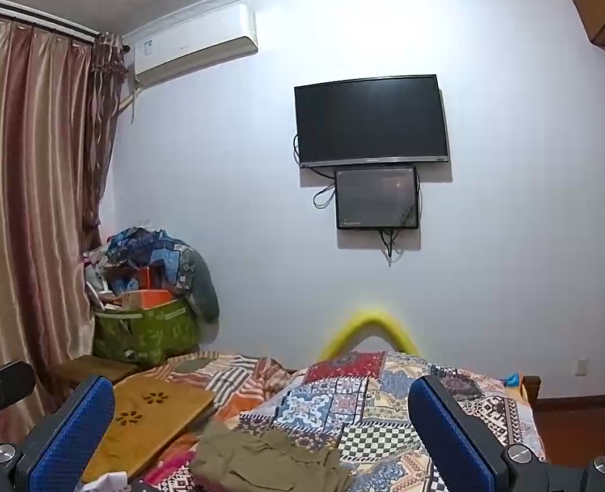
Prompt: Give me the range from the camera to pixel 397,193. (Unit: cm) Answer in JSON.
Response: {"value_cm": 158.8}

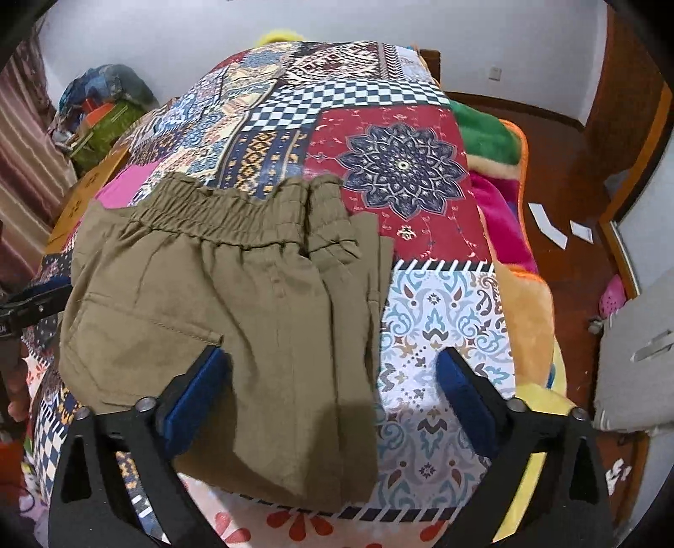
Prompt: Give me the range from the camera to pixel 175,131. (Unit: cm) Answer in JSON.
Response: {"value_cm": 45.0}

